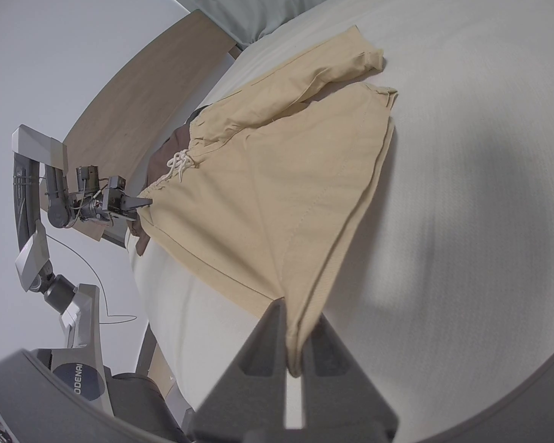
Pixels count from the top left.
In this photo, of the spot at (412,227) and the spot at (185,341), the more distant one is the spot at (185,341).
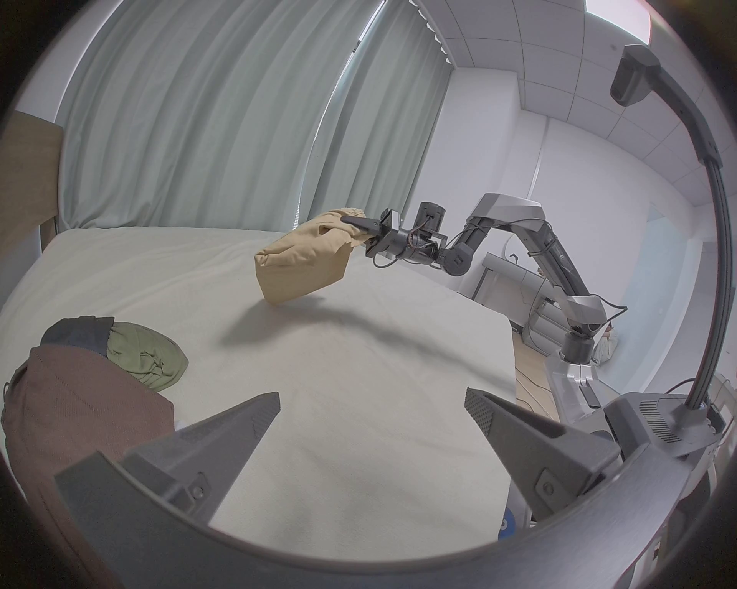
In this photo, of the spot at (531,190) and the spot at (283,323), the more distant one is the spot at (531,190).
